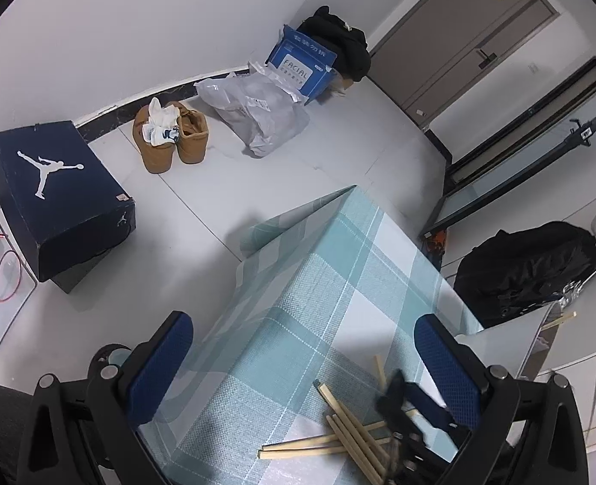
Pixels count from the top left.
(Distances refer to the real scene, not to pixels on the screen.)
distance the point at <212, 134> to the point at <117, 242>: 496 mm.
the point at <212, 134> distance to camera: 803 mm.
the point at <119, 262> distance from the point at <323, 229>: 494 mm.
